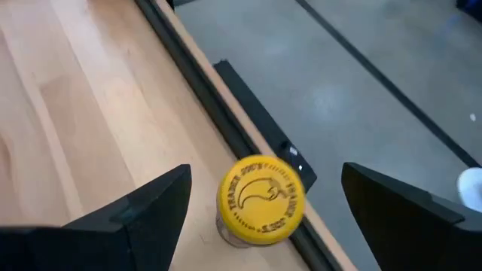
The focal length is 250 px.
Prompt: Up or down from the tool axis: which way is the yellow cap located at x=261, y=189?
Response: Down.

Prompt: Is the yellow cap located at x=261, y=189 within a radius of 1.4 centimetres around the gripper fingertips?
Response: No.

